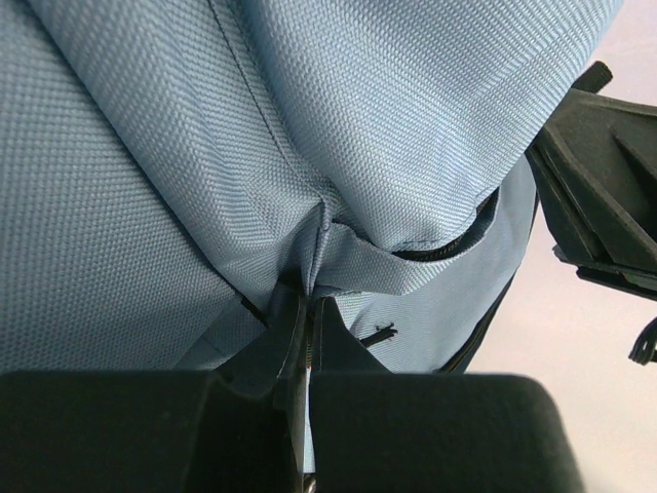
[INFO] depth gap point x=584, y=450 vs point x=433, y=162: 52cm.
[INFO] depth reading for point x=554, y=317: 58cm.
[INFO] depth to point x=613, y=162: 15cm.
[INFO] depth to point x=118, y=143: 8cm.
[INFO] far object point x=604, y=445 vs point x=297, y=376: Point x=604, y=445.
[INFO] d(point x=604, y=445, point x=118, y=143): 77cm.
